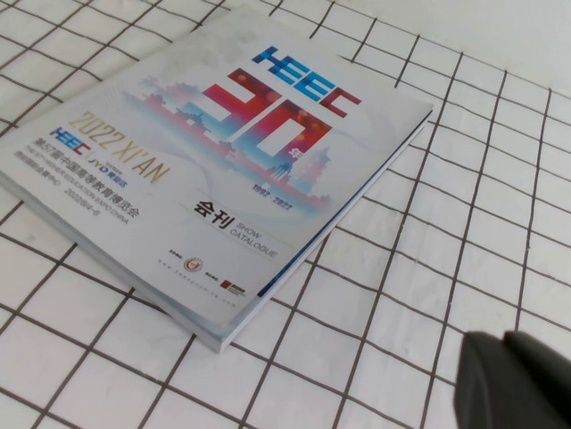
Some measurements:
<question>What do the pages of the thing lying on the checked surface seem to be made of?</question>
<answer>Paper</answer>
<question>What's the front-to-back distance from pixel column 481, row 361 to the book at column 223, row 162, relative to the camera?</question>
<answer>Looks like 31 cm.</answer>
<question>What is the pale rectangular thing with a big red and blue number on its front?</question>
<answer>A show catalogue</answer>
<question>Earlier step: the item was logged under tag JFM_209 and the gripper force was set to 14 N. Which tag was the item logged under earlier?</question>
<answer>The item was logged under tag JFM_209.</answer>
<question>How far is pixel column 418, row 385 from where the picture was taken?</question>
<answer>Approximately 34 cm.</answer>
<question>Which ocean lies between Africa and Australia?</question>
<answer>The Indian Ocean lies between Africa and Australia.</answer>
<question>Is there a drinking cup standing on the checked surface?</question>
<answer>No, there isn't one.</answer>
